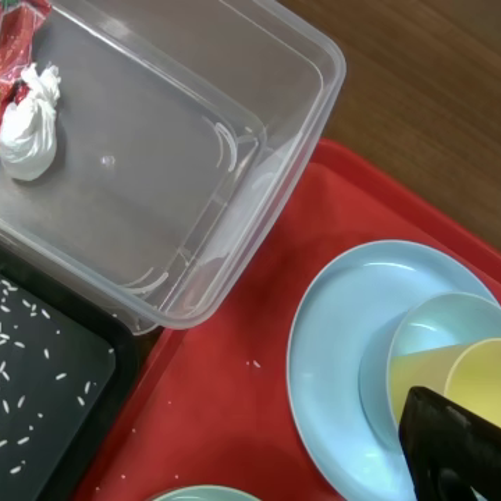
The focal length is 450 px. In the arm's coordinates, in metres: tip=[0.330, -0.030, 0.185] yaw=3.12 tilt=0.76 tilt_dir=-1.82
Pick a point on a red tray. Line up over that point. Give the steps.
Red tray: pixel (205, 432)
Where the gripper would land: (117, 391)
Gap right in the picture ≈ 0.058 m
Gap up in the picture ≈ -0.024 m
Picture right, in the arm's axes = (cos(yaw), sin(yaw)) = (cos(3.12), sin(3.12)) = (-1.000, 0.022)
Picture up, in the arm's axes = (-sin(yaw), cos(yaw)) = (-0.022, -1.000)
Move = gap right × picture right + gap up × picture up = 0.058 × (-1.000, 0.022) + (-0.024) × (-0.022, -1.000) = (-0.057, 0.025) m
New position = tip + move = (0.330, -0.030) + (-0.057, 0.025) = (0.273, -0.005) m
Length of the move = √((-0.057)² + 0.025²) = 0.062 m
Lined up already (within 0.02 m)? 0.062 ≥ 0.02, so no
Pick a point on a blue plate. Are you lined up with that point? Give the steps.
Blue plate: pixel (390, 273)
Where the gripper would land: (117, 391)
Gap right in the picture ≈ 0.196 m
Gap up in the picture ≈ 0.084 m
Picture right, in the arm's axes = (cos(yaw), sin(yaw)) = (cos(3.12), sin(3.12)) = (-1.000, 0.022)
Picture up, in the arm's axes = (-sin(yaw), cos(yaw)) = (-0.022, -1.000)
Move = gap right × picture right + gap up × picture up = 0.196 × (-1.000, 0.022) + 0.084 × (-0.022, -1.000) = (-0.198, -0.080) m
New position = tip + move = (0.330, -0.030) + (-0.198, -0.080) = (0.132, -0.110) m
Length of the move = √((-0.198)² + (-0.080)²) = 0.214 m
Lined up (within 0.02 m)? 0.214 ≥ 0.02, so no
